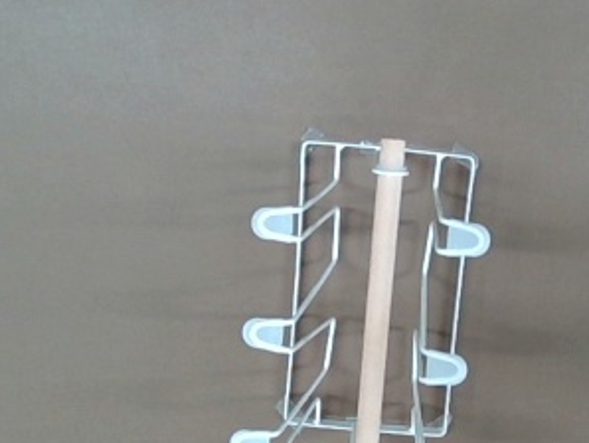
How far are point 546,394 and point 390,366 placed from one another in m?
0.130

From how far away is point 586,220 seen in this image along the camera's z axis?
0.579 m

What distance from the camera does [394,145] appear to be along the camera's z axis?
414mm

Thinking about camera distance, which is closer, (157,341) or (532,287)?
(532,287)

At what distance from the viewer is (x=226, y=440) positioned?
2.098 feet

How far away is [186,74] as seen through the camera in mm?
601

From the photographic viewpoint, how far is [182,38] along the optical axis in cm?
59.8

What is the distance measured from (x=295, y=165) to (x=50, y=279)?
0.217 m

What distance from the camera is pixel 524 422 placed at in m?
0.607

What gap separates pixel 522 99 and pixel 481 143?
45 mm

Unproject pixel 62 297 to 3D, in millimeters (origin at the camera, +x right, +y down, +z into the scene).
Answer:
(-183, 62, 639)

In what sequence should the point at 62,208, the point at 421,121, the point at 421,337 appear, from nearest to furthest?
the point at 421,337
the point at 421,121
the point at 62,208

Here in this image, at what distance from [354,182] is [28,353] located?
11.81 inches

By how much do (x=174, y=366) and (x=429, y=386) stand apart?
20.8cm

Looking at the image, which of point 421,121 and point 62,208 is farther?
point 62,208

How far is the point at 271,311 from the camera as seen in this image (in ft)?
2.032

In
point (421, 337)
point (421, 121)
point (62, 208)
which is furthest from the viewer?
point (62, 208)

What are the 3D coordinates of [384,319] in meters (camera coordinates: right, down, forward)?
(0.051, 0.055, 0.429)

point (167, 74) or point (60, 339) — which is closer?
point (167, 74)

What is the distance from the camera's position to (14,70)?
2.023 feet

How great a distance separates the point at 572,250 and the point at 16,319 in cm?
44.8

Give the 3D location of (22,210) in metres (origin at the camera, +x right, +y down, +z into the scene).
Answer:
(-0.210, -0.008, 0.632)

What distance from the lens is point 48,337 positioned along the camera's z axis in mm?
645
